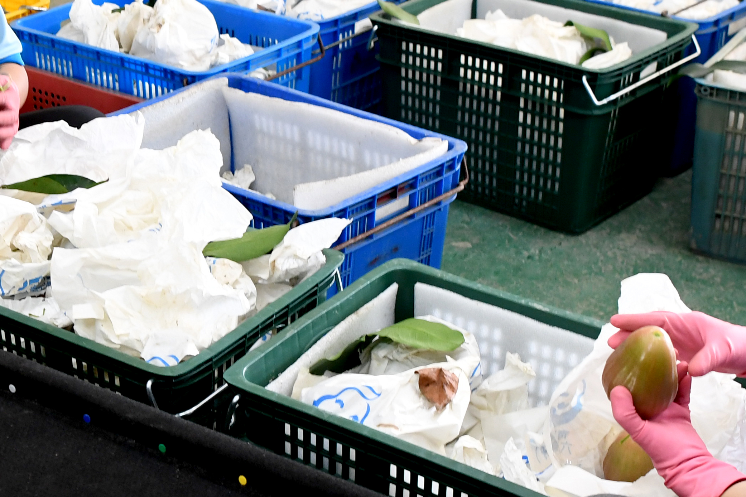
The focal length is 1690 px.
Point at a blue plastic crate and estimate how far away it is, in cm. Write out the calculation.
Pixel: (373, 208)
Edges: (125, 109), (445, 228)
Size in the image = √((445 − 125)² + (228 − 109)²) = 341 px
True size ≈ 44.5 cm
Distance from the camera = focal length × true size ÷ size in the image = 1690 × 44.5 ÷ 341 = 220.5 cm
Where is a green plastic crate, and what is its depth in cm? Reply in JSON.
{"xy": [413, 459], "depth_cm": 161.2}
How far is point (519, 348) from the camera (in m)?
1.865
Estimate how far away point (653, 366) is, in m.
1.541
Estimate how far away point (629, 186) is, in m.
2.890
